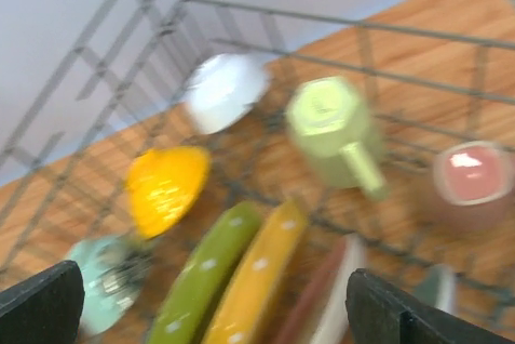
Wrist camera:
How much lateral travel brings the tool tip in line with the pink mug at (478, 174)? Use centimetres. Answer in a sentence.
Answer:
Relative to the jaws, the side-to-side position of the pink mug at (478, 174) is 19.5 centimetres to the right.
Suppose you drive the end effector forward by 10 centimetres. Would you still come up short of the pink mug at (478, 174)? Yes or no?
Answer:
Yes
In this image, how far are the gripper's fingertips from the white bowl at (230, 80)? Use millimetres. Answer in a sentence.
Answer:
The straight-line distance between the gripper tips and the white bowl at (230, 80) is 425 millimetres.
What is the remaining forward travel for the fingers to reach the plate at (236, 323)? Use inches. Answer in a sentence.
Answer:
Looking down the gripper's axis, the fingertips are behind the plate at (236, 323) by 2.4 inches.
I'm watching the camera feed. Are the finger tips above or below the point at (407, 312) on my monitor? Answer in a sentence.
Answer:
In the photo, the finger tips are above the point at (407, 312).
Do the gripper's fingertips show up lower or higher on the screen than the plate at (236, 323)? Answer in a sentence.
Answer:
In the photo, the gripper's fingertips appear higher than the plate at (236, 323).
